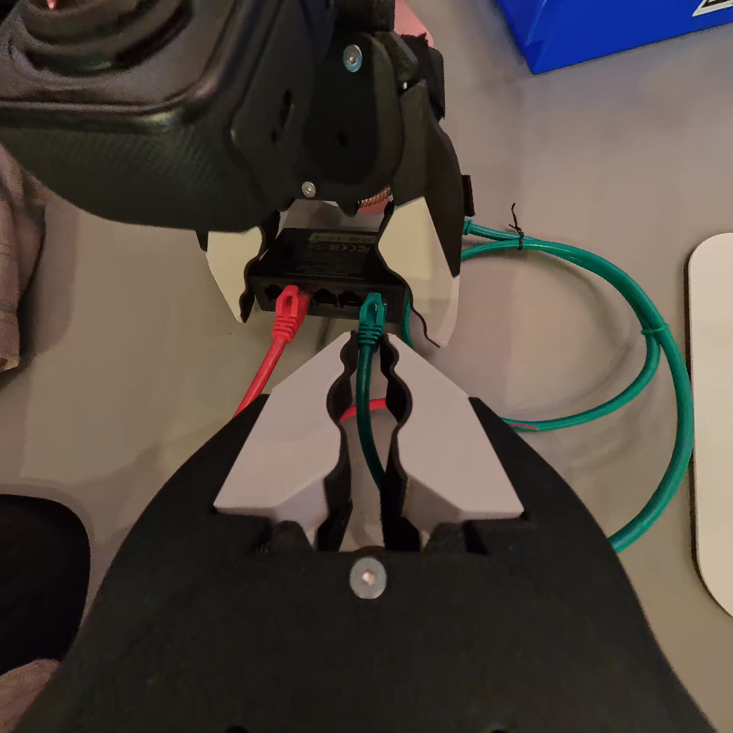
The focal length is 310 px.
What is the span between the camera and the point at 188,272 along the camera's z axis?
0.24 m

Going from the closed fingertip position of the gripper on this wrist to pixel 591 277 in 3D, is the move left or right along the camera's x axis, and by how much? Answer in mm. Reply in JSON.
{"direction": "right", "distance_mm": 150}

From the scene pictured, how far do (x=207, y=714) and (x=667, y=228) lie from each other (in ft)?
1.03

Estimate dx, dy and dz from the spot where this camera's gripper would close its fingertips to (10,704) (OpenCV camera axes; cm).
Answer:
(-17.9, 18.4, 0.1)

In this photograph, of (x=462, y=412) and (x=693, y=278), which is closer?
(x=462, y=412)

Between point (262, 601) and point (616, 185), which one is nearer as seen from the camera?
point (262, 601)

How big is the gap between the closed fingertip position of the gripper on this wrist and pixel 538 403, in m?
0.12

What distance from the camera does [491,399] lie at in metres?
0.19

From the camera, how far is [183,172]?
45mm

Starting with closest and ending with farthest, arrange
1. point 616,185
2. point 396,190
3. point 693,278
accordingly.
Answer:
point 396,190 < point 693,278 < point 616,185

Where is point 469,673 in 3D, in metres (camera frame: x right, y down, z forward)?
(0.014, 0.040, 0.040)

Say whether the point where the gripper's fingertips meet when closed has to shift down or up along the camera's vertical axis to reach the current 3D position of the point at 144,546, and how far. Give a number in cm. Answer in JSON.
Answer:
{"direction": "down", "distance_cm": 4.8}

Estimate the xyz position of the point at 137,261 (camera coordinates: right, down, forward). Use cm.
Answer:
(-18.2, -8.4, 24.4)

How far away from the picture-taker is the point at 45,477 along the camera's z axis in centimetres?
20.9

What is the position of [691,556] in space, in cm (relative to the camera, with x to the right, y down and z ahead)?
(17.4, 10.2, 16.5)

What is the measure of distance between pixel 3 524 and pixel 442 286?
0.29 meters

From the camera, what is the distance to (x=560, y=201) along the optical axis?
0.727 feet

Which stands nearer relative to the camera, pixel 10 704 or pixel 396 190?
pixel 396 190

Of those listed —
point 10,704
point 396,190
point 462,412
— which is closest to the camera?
point 462,412

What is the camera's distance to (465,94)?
0.826 feet

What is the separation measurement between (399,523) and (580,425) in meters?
0.12

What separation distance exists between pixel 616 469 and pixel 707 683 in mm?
103

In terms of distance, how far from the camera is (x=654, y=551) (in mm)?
167

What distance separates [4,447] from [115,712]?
289 millimetres

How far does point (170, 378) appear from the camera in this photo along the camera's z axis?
0.22 metres

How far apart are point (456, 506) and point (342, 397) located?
0.05m

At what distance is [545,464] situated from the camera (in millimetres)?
74
